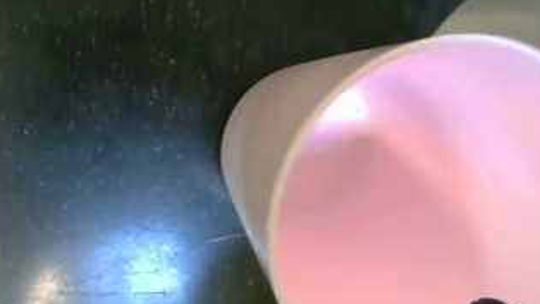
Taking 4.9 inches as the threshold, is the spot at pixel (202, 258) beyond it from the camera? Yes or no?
Yes
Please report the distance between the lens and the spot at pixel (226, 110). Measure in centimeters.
Looks like 18.9 centimeters.
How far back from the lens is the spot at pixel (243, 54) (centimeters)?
The spot at pixel (243, 54) sits about 18.8 centimeters away.
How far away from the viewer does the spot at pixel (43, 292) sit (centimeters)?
Close to 17.5 centimeters.
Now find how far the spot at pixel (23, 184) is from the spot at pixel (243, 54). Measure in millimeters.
Roughly 84 millimeters.
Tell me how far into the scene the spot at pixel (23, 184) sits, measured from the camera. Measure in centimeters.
Its depth is about 16.6 centimeters.
